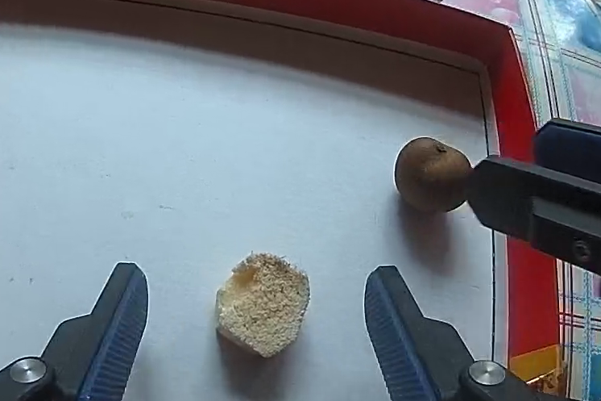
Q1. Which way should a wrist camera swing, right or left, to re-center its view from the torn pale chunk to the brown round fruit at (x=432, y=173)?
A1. right

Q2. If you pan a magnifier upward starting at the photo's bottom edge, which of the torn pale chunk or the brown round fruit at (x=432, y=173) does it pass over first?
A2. the torn pale chunk

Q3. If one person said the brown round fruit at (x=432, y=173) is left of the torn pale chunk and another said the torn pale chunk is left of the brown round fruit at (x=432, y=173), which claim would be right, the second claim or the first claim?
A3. the second claim

